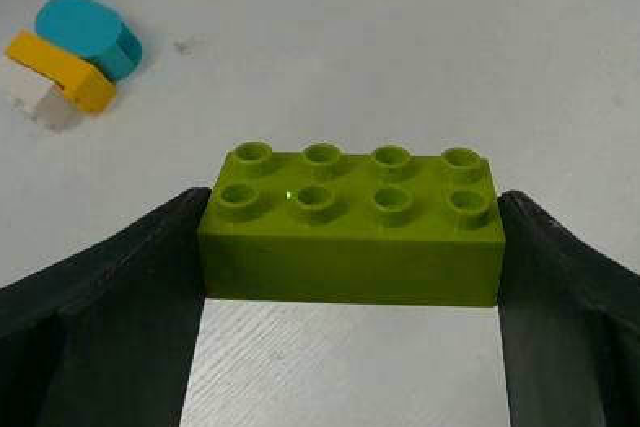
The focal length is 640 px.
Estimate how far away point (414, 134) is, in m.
0.373
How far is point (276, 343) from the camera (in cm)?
33.0
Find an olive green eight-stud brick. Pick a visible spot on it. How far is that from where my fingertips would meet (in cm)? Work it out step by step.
Where the fingertips would meet: pixel (346, 206), depth ≈ 14.9 cm
Olive green eight-stud brick: pixel (352, 222), depth ≈ 12.9 cm
Forward = object depth - fingertip depth = 12.9 - 14.9 = -2.0 cm
Right of the fingertips ≈ 0.2 cm
Down from the fingertips ≈ 0.1 cm
Straight-line distance = sqrt(forward^2 + right^2 + down^2) = sqrt((-2.0)^2 + 0.2^2 + 0.1^2) = 2.0 cm
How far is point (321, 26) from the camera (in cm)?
41.4
